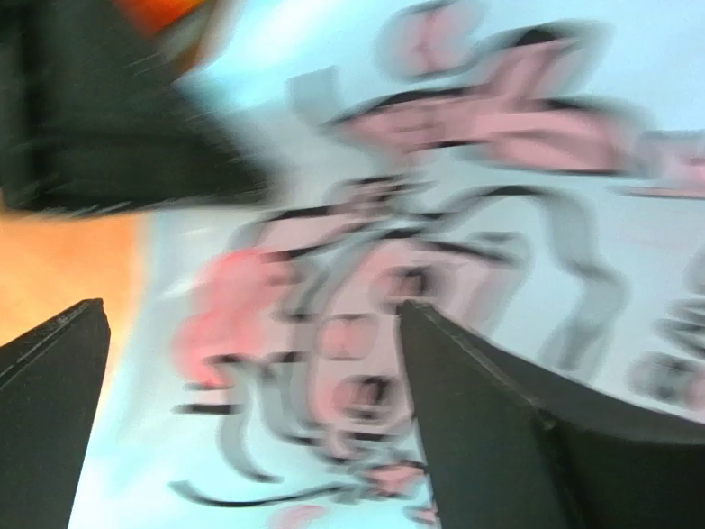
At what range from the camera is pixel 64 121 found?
0.15 meters

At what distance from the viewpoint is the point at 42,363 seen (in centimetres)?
9.8

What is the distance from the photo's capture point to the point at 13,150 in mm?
145

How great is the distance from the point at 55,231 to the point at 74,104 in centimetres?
21.3

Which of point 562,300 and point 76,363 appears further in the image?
point 562,300

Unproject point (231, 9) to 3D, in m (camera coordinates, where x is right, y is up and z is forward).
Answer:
(-0.070, 0.150, 0.329)

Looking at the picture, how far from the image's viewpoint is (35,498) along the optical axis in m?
0.09

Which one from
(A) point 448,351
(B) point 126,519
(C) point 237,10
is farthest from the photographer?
(C) point 237,10

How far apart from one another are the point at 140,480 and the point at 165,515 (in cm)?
2.3

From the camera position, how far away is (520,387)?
94 mm

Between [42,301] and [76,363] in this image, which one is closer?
[76,363]

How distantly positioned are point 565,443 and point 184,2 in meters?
0.30

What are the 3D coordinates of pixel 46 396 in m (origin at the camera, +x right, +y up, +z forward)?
(-0.056, -0.024, 0.099)

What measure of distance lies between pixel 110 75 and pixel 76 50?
0.036 feet

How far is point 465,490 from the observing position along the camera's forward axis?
0.11 m

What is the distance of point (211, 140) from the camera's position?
175mm

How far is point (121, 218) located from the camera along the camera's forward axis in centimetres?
33.5

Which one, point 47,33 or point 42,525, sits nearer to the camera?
point 42,525

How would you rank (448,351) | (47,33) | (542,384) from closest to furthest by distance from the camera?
(542,384) < (448,351) < (47,33)

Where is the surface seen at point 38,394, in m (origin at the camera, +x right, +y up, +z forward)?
(-0.055, -0.023, 0.096)

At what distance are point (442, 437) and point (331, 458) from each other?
193mm

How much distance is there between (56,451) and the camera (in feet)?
0.34

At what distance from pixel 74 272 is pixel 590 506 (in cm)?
32.8
